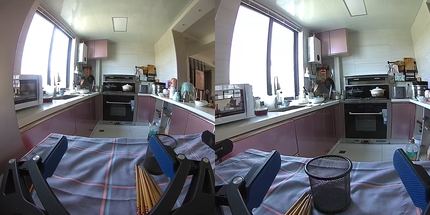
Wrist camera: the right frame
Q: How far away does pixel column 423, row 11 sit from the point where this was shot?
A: Approximately 1224 millimeters.
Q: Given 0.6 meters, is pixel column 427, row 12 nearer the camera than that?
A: No
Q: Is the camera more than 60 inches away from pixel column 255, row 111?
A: No
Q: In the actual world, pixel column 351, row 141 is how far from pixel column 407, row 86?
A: Around 1526 millimeters.
